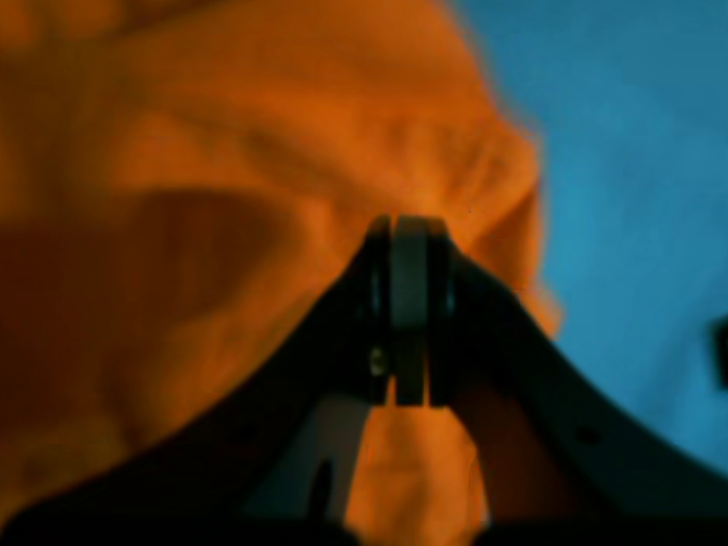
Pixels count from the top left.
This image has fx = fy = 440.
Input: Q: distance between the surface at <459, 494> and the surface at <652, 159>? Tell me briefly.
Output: About 157 millimetres apart.
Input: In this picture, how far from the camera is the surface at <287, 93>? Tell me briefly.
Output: It's about 150 millimetres away.
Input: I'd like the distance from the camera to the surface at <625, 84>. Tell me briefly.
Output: Somewhere near 161 millimetres.
